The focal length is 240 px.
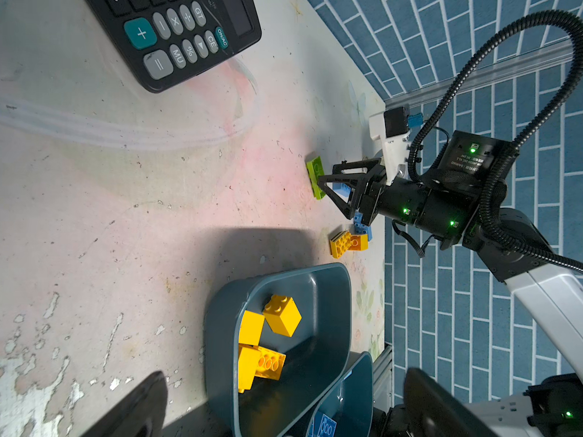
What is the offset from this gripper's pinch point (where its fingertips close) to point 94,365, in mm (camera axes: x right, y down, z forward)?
(-151, 49, 90)

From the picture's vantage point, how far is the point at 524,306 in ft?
0.940

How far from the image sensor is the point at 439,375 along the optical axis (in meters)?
0.719

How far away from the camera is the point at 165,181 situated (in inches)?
9.09

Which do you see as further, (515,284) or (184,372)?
(515,284)

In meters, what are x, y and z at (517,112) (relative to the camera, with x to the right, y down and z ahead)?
(0.574, -0.248, 0.660)

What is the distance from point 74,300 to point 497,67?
0.960 meters

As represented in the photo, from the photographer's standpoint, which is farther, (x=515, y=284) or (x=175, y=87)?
(x=515, y=284)

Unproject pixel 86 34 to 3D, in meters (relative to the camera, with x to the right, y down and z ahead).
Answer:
(-0.151, -0.127, 0.188)

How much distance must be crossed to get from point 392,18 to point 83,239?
63.5 cm

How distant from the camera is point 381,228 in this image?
0.759 meters

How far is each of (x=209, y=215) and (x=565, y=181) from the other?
80.4 cm

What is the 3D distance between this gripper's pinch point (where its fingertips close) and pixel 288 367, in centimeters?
30.9

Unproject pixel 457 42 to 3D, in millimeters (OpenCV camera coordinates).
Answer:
(382, -377, 608)

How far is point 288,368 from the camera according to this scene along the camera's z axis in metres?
0.357

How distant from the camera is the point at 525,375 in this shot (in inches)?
23.83

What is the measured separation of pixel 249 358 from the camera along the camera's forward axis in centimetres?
25.8

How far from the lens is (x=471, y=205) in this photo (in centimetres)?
30.6

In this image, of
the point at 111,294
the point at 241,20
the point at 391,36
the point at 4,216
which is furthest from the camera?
the point at 391,36

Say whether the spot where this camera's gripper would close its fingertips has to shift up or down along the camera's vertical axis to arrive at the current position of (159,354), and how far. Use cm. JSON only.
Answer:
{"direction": "down", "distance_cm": 6.1}

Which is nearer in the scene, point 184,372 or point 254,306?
point 184,372

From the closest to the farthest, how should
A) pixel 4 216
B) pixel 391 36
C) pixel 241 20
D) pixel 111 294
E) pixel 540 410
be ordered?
pixel 4 216, pixel 111 294, pixel 241 20, pixel 540 410, pixel 391 36

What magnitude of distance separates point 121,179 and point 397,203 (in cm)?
31.5

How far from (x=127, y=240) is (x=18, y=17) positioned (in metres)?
0.147

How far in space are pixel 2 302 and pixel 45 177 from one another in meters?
0.079

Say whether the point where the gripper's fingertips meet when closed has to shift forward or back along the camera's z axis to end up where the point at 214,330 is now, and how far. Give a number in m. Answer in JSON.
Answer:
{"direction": "forward", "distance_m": 0.149}

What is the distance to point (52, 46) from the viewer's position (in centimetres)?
17.2
